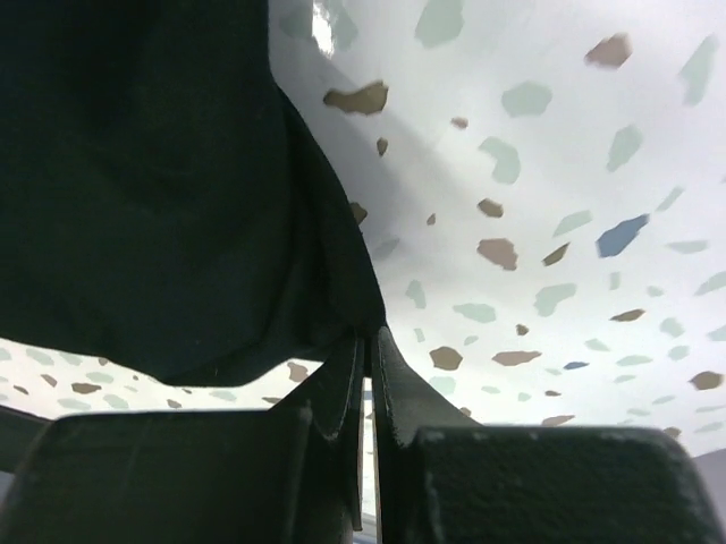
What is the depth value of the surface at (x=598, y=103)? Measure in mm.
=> I'd estimate 131 mm.
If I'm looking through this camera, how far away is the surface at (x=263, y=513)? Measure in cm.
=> I'd estimate 3.0 cm.
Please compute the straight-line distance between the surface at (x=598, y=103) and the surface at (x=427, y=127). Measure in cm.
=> Around 5.1 cm.
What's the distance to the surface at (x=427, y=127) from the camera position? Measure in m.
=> 0.139 m, roughly.
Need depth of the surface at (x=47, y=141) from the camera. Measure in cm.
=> The depth is 14.3 cm.
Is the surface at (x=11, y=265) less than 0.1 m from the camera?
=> No
